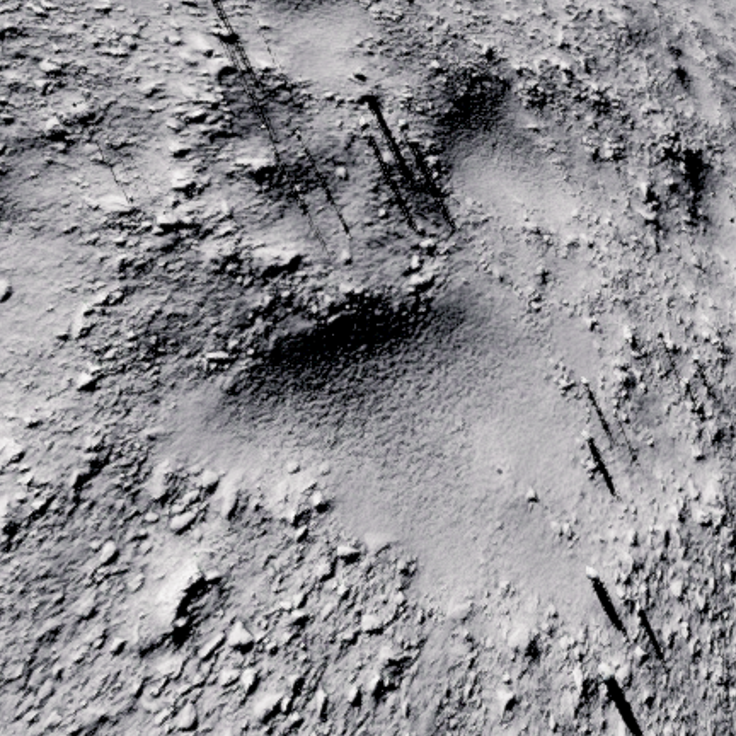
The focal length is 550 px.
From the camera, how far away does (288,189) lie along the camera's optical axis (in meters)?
2.18

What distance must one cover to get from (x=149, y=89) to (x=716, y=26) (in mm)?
6853

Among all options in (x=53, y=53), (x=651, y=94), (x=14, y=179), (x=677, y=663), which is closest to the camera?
(x=14, y=179)

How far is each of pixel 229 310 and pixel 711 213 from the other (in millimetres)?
3696

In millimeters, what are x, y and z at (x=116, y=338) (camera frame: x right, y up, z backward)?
(-751, 104, -1727)

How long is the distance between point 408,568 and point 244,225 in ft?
4.38

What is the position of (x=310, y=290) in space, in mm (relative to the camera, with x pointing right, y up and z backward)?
(-208, 304, -2068)

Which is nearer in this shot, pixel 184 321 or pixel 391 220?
pixel 184 321

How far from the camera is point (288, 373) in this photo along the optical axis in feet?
6.31

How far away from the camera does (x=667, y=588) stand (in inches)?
91.9

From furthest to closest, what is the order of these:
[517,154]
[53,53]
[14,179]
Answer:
[517,154], [53,53], [14,179]

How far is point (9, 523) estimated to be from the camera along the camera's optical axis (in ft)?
4.88

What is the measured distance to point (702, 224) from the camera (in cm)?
365

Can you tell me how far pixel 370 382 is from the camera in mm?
2049

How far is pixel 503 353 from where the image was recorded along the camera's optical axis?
238 centimetres

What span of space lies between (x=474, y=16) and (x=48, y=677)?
3749mm

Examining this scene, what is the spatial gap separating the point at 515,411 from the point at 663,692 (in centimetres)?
117

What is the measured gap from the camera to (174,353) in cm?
178

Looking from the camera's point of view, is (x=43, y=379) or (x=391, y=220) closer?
(x=43, y=379)

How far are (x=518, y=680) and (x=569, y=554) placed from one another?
0.49 meters

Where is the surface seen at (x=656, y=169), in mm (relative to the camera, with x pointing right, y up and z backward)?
(2100, 1443, -3636)

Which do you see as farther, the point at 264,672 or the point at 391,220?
the point at 391,220

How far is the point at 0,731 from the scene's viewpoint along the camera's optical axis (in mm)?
1376
